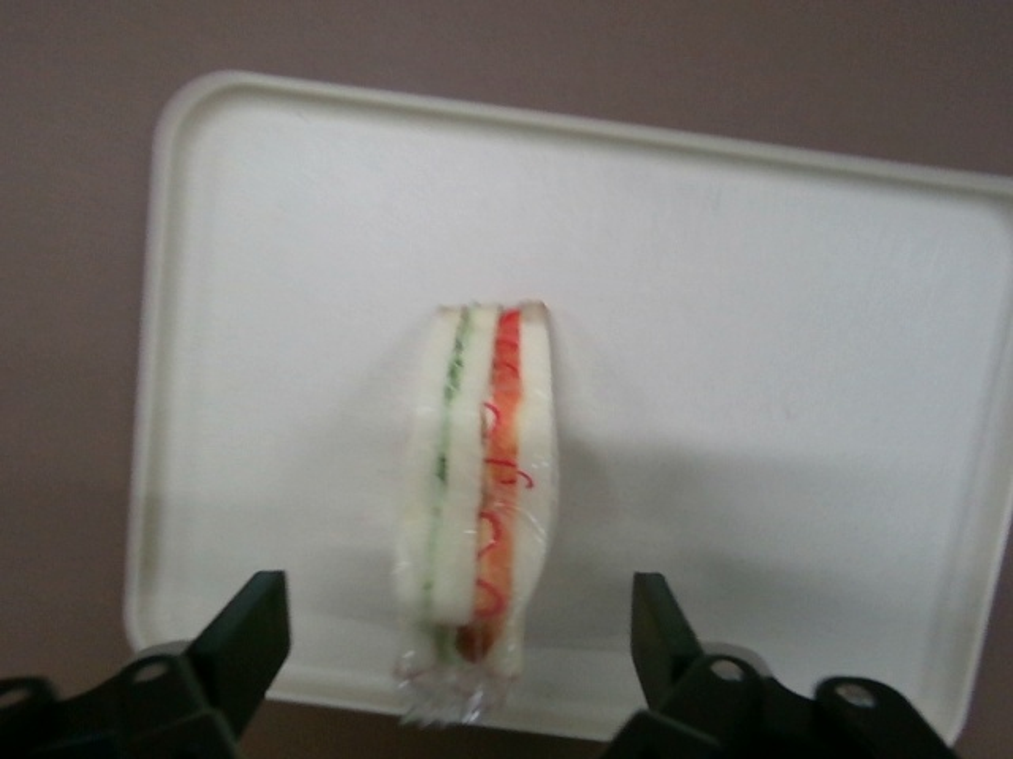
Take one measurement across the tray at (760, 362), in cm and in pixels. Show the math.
Real size ≈ 27.4 cm
Opposite edges: (533, 730), (609, 123)
Apparent size = √((609 - 533)² + (730 - 123)²) = 612 px
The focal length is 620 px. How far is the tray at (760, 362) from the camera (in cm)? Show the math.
Distance = focal length × real size / apparent size = 620 × 27.4 / 612 = 27.8 cm
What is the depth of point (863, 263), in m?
0.262
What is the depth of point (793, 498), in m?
0.273
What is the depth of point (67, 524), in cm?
27.9
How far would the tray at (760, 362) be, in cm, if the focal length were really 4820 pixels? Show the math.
Distance = focal length × real size / apparent size = 4820 × 27.4 / 612 = 215.8 cm
